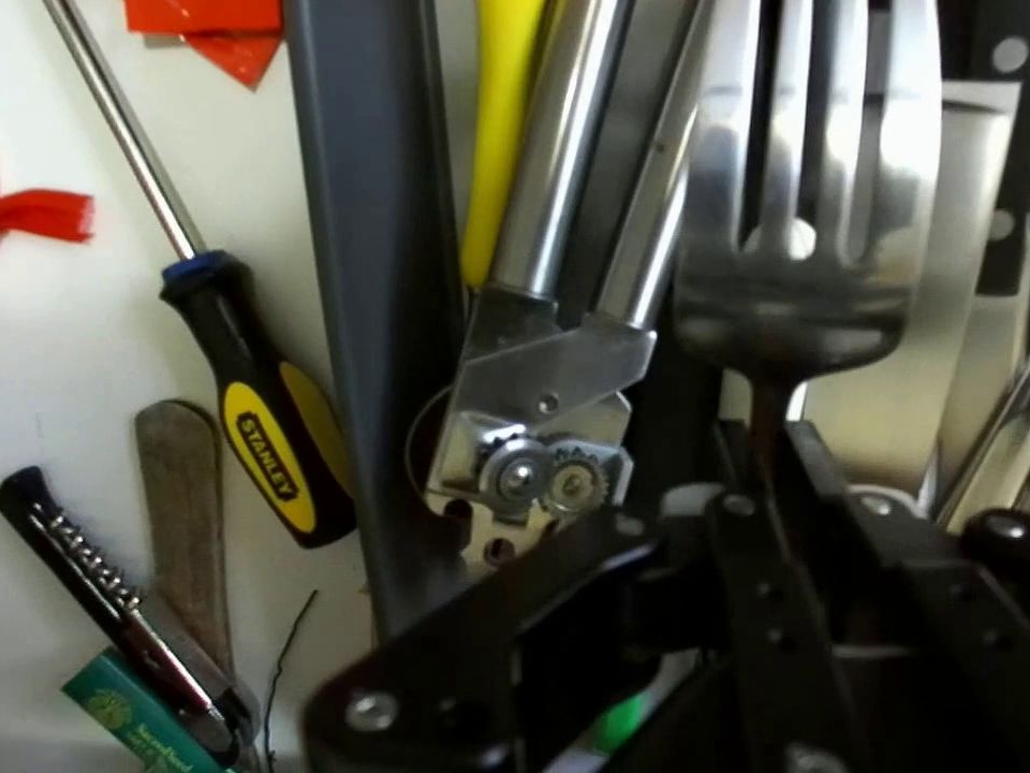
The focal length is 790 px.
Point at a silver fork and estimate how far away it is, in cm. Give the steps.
Position in the image: (789, 309)
Opposite edges: (683, 212), (926, 242)
Size in the image = sqrt((926 - 683)^2 + (242 - 212)^2) = 245 px
Real size: about 4.6 cm
Depth = focal length * real size / size in the image = 790 * 4.6 / 245 = 14.8 cm
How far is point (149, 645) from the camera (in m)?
0.281
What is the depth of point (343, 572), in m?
0.284
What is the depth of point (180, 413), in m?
0.263
